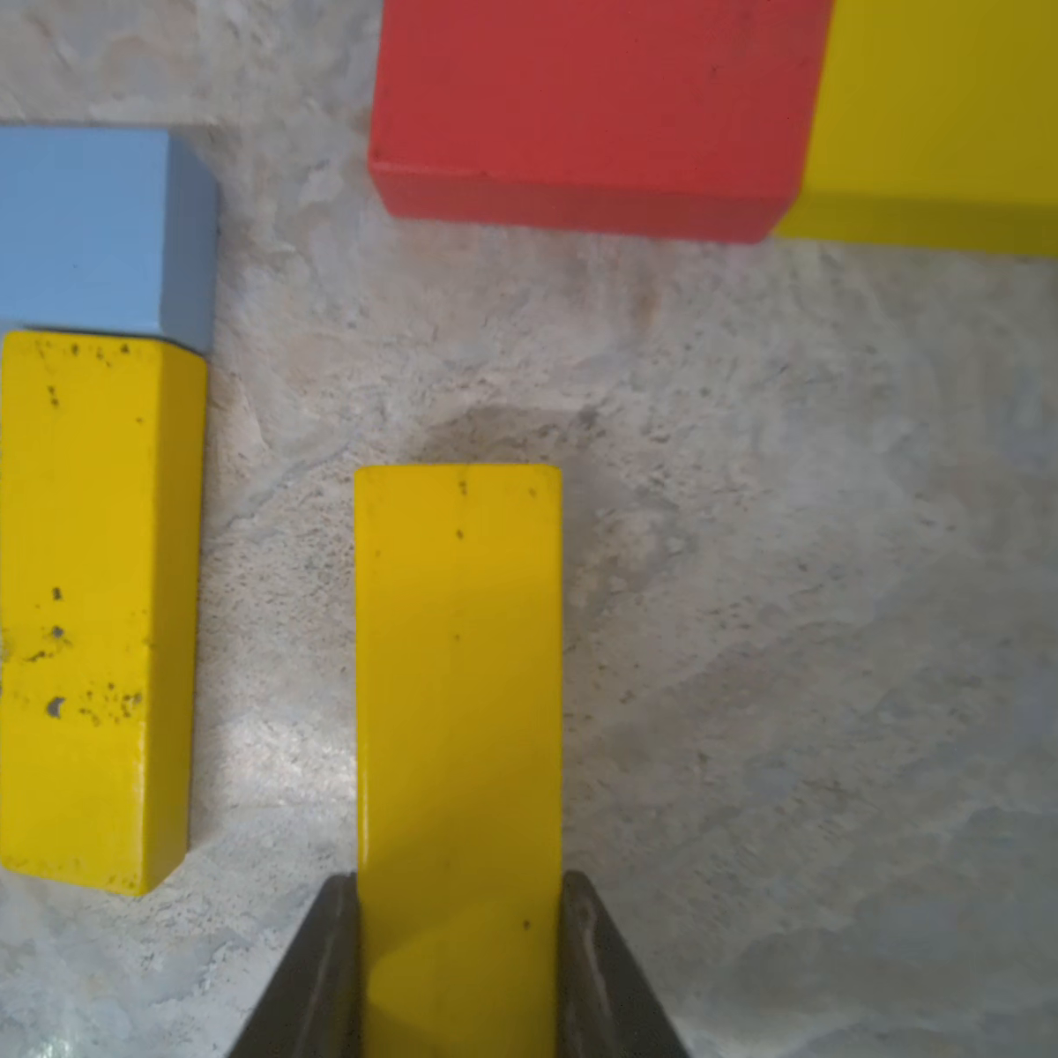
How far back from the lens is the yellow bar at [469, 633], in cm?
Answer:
8.2 cm
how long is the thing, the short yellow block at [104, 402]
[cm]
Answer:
8.9 cm
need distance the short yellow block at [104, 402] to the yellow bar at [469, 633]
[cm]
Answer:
7.1 cm
